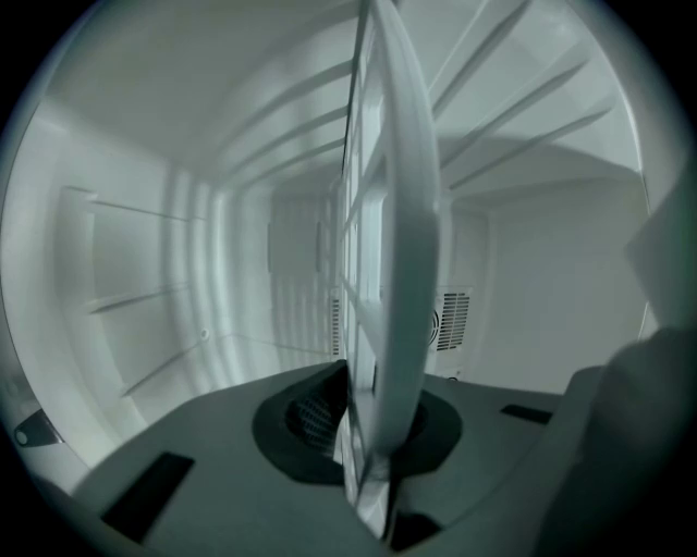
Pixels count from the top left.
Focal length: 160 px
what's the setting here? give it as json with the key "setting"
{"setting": "inside a white, empty compartment that looks like a fridge"}
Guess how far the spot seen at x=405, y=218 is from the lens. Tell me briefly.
Somewhere near 3.9cm.
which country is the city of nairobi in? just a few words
kenya
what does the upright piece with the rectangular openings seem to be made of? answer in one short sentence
it seems to be made of white plastic.
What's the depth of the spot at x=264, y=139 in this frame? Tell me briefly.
Looks like 9.1cm.
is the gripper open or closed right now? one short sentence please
it looks closed on the thing it's holding.
